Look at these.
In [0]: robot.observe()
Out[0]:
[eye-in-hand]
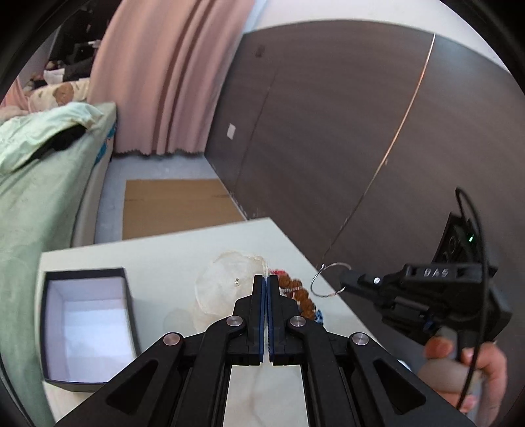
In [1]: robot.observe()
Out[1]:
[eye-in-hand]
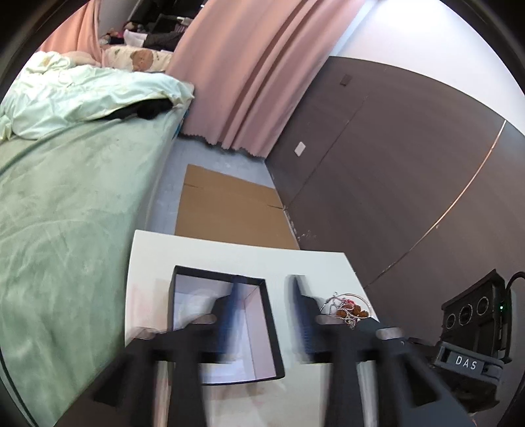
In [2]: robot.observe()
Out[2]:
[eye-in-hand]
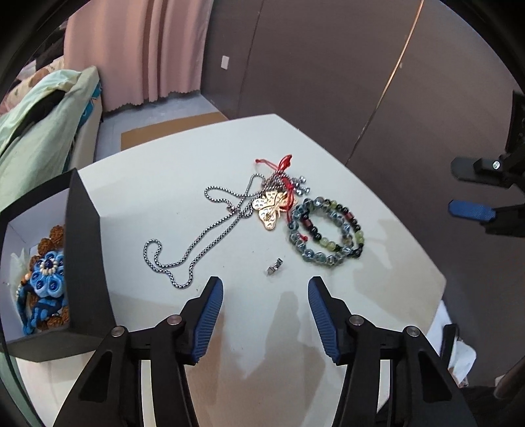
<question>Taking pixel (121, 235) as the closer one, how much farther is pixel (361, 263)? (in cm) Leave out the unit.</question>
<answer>3.0</answer>
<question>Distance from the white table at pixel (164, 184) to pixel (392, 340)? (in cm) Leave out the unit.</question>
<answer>20.7</answer>
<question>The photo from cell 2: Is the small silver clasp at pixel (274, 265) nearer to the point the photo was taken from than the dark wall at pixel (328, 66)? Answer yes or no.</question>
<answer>yes</answer>
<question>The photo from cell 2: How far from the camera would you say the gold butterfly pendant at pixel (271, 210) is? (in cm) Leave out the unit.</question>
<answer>17.8</answer>
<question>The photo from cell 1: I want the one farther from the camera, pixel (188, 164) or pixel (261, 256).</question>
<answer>pixel (188, 164)</answer>
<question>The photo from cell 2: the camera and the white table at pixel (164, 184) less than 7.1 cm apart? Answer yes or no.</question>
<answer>no</answer>
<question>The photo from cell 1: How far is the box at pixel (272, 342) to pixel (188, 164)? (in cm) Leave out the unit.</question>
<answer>127.6</answer>
